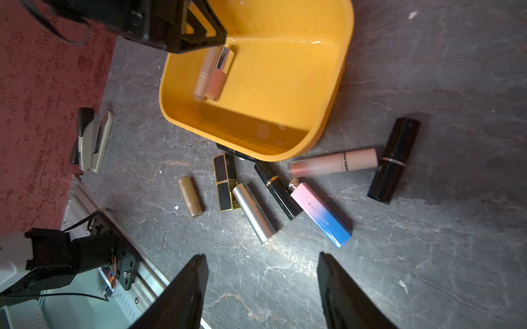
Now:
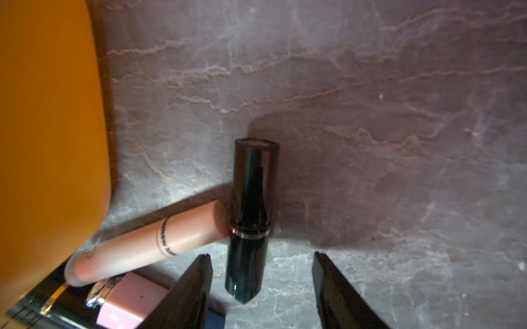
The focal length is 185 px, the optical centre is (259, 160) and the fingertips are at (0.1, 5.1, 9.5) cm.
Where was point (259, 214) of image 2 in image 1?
[405, 151]
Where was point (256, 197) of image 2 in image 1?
[405, 142]
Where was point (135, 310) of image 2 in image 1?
[312, 194]
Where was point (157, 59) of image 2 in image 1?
[361, 86]
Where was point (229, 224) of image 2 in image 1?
[383, 157]
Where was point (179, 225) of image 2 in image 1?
[354, 153]
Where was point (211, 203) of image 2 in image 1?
[373, 148]
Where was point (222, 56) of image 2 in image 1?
[395, 86]
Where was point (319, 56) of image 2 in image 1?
[451, 89]
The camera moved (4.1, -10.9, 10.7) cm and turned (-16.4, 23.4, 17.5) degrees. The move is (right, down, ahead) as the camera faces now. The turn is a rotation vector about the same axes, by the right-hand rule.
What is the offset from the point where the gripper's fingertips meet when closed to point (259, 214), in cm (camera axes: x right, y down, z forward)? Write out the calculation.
Match in image 1: (405, 151)
Lens distortion: small
Corrected for the turn = (405, 151) rotated by (16.4, -23.4, -17.5) degrees = (300, 74)
Disparity in y = 74 − 214 = -140 px
Pixels from centre = 74 − 160 = -86 px
Depth = (focal length × move down − pixels from centre × move ahead) / disparity = (185 × (-10.9) − (-86) × 10.7) / (-140) = (-2016.5 − (-920.2)) / (-140) = -1096.3 / (-140) = 7.8 cm
Right of the camera ≈ 0.0 cm
Down from the camera ≈ 2.1 cm
From the fingertips = (right, down, depth) − fingertips = (0.0, 2.1, 7.8) − (0.1, 5.1, 9.5) = (-0.1, -3.0, -1.7) cm
Between the fingers? no
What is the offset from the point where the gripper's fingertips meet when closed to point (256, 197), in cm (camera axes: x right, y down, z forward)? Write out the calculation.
Match in image 1: (405, 142)
Lens distortion: small
Corrected for the turn = (405, 142) rotated by (16.4, -23.4, -17.5) degrees = (299, 65)
Disparity in y = 65 − 197 = -132 px
Pixels from centre = 65 − 160 = -95 px
Depth = (focal length × move down − pixels from centre × move ahead) / disparity = (185 × (-10.9) − (-95) × 10.7) / (-132) = (-2016.5 − (-1016.5)) / (-132) = -1000 / (-132) = 7.6 cm
Right of the camera = (x − centre x) × depth / focal length = (256 − 259) × 7.6 / 185 = -0.1 cm
Down from the camera = (y − centre y) × depth / focal length = (197 − 160) × 7.6 / 185 = 1.5 cm
From the fingertips = (right, down, depth) − fingertips = (-0.1, 1.5, 7.6) − (0.1, 5.1, 9.5) = (-0.2, -3.6, -1.9) cm
Between the fingers? no
